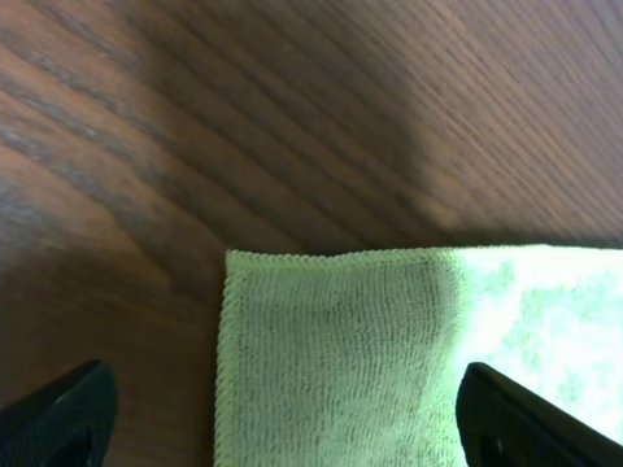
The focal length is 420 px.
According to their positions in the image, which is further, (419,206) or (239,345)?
(419,206)

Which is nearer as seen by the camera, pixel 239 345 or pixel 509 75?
pixel 239 345

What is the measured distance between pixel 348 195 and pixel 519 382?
11.1 centimetres

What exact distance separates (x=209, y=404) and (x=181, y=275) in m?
0.039

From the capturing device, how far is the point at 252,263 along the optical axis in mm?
127

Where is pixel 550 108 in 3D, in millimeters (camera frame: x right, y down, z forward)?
(111, -58, 203)

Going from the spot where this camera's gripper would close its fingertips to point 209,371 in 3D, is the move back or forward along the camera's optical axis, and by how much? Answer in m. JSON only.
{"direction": "forward", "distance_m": 0.025}

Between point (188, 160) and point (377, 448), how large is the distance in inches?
4.42

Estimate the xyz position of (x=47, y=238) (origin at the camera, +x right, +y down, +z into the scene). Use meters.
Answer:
(-0.065, 0.001, 0.099)

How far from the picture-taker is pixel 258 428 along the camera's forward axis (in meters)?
0.128

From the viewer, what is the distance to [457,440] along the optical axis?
6.27 inches

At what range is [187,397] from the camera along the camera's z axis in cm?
11.7

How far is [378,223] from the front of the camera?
15.1 cm

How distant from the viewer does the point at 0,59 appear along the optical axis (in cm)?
9.4

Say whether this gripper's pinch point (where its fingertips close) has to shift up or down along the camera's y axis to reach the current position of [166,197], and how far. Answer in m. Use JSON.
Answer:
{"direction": "up", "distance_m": 0.044}

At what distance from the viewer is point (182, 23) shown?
116 millimetres

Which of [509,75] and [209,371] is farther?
[509,75]

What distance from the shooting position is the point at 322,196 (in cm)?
14.0

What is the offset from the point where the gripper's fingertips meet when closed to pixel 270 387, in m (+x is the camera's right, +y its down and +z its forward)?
(-0.006, 0.014, 0.035)

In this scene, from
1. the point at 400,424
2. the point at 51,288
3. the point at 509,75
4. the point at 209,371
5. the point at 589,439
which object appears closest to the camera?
the point at 589,439

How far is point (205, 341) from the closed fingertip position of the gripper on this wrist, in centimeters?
3.4

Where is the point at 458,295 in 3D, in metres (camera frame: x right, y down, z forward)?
(0.054, 0.023, 0.158)

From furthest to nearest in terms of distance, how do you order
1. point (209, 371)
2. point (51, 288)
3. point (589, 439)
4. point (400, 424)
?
point (400, 424) > point (209, 371) > point (51, 288) > point (589, 439)

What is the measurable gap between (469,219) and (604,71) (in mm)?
127

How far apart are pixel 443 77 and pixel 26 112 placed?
0.143 metres

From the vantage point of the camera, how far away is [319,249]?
0.457 feet

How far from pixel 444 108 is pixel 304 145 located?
0.217 ft
